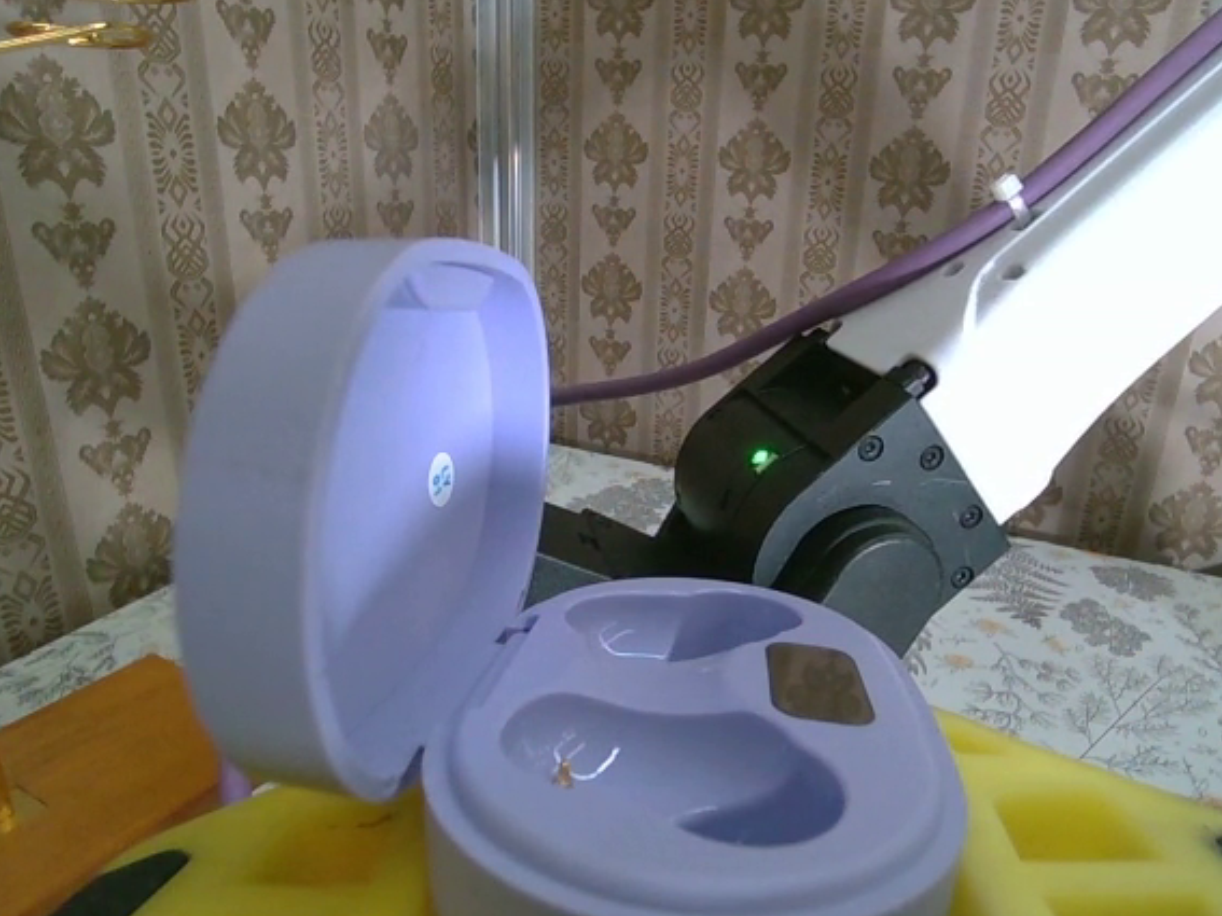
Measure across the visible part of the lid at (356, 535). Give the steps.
Real size ~ 3.9 cm
Edges: (325, 786), (393, 243)
Size in the image = sqrt((393 - 325)**2 + (786 - 243)**2) = 547 px
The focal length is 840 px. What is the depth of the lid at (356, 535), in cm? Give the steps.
Distance from the camera = focal length * real size / size in the image = 840 * 3.9 / 547 = 6.0 cm
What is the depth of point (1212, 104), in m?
0.210
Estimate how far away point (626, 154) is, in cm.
81.5
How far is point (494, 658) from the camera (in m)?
0.078
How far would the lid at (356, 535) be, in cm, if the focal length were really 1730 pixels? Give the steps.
Distance from the camera = focal length * real size / size in the image = 1730 * 3.9 / 547 = 12.3 cm
